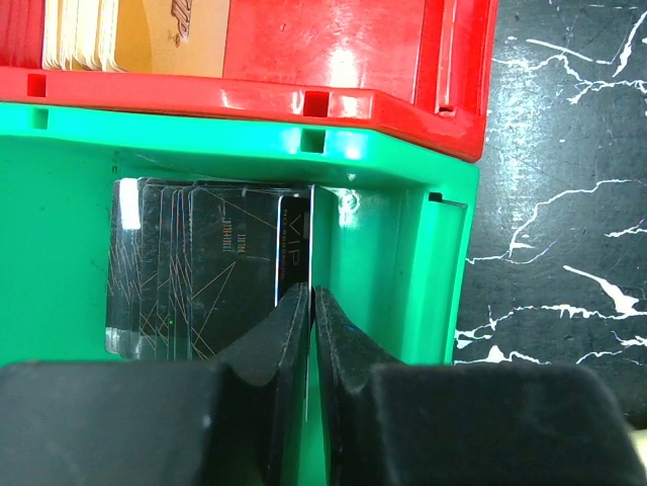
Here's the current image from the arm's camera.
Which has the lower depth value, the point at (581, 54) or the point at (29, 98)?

The point at (29, 98), I think.

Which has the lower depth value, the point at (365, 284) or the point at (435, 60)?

The point at (435, 60), I think.

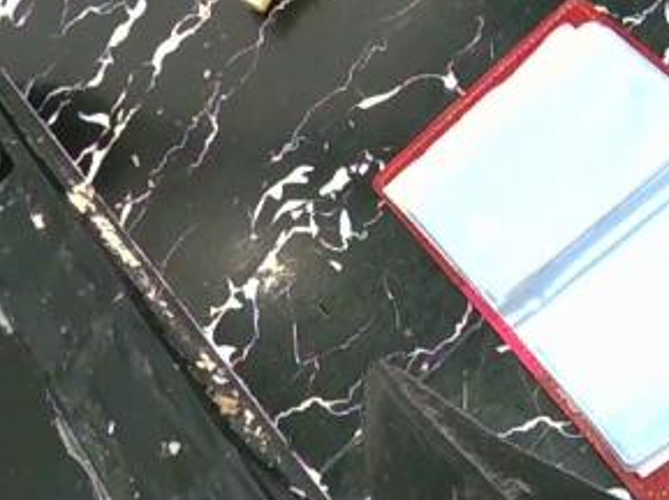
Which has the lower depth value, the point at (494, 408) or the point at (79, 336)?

The point at (494, 408), I think.

